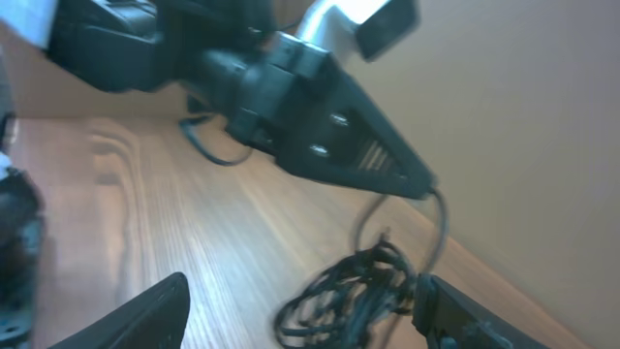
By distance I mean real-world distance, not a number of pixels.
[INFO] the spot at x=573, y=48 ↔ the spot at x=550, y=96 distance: 7.8 cm
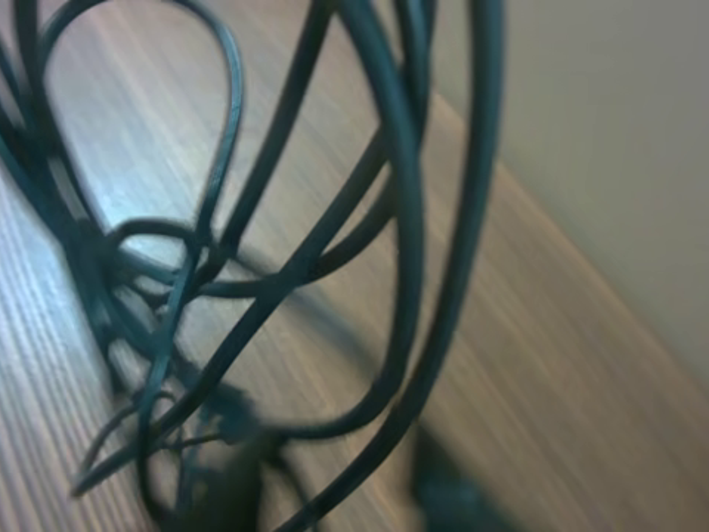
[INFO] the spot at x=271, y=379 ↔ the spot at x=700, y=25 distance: 48.0 cm
